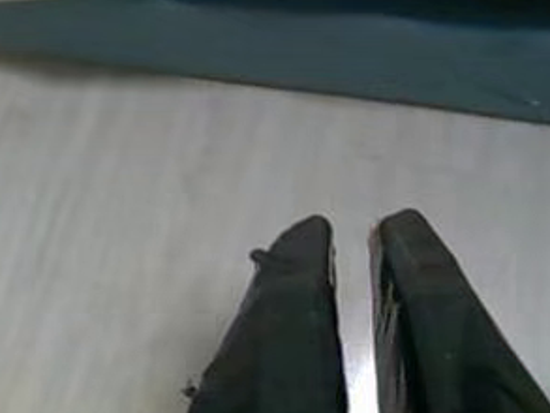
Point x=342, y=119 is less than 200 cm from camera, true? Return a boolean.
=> true
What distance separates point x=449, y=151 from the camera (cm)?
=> about 72.6 cm
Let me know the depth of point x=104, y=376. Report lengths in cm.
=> about 73.8 cm
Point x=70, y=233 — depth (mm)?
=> about 801 mm
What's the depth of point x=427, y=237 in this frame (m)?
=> about 0.093 m
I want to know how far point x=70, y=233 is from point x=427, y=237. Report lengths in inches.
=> about 29.3 in
